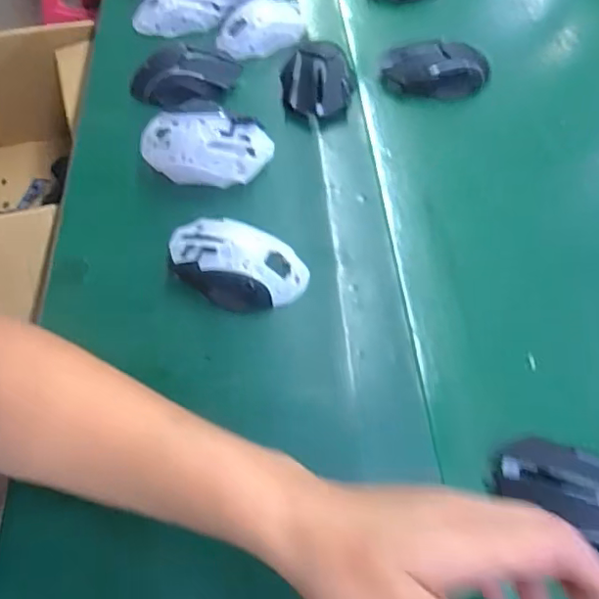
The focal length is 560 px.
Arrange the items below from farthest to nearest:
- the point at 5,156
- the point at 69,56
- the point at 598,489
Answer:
1. the point at 5,156
2. the point at 69,56
3. the point at 598,489

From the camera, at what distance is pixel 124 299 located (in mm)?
446

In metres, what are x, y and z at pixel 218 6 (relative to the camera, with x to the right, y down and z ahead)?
(-0.098, -0.341, 0.627)

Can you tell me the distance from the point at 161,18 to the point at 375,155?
0.299m

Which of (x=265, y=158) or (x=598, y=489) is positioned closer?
(x=598, y=489)

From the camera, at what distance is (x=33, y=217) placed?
572 millimetres

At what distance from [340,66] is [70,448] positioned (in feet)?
1.519

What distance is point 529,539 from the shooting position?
0.887 feet

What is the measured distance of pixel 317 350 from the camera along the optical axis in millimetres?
447

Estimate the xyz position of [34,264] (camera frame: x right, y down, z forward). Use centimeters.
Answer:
(-29.5, -3.9, 57.4)

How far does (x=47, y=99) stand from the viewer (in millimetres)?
822

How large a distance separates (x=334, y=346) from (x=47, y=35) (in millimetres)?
646

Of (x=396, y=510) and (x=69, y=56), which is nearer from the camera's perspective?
(x=396, y=510)

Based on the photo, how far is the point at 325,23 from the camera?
0.653 metres

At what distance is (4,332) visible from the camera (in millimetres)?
308

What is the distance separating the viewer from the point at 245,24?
1.978ft

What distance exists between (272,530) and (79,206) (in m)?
0.366

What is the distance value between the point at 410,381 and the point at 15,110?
0.755 m

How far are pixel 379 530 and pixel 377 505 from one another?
17 millimetres

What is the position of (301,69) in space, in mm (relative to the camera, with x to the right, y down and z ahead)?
(-3, -236, 567)

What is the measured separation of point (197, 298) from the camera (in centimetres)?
45.6

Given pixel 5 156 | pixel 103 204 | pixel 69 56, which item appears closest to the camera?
pixel 103 204

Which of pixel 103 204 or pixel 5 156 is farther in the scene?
pixel 5 156
